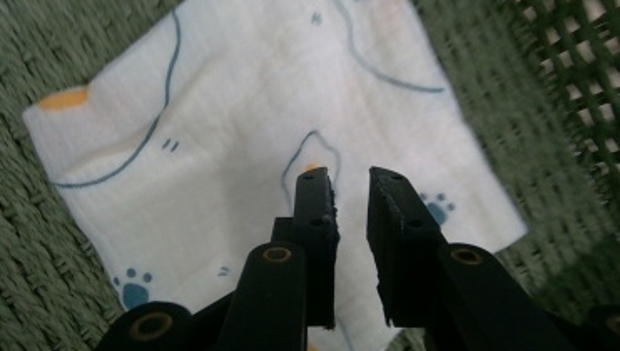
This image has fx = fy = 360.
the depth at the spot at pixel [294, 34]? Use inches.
Close to 5.2 in.

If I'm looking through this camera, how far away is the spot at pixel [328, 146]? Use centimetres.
About 13.9 cm from the camera.

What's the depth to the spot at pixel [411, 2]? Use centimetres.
That's 15.9 cm.

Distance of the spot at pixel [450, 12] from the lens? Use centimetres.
The camera is 16.1 cm from the spot at pixel [450, 12].

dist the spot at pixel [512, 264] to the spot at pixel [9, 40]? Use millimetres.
About 229 mm, straight-line.

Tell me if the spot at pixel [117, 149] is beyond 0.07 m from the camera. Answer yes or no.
Yes.

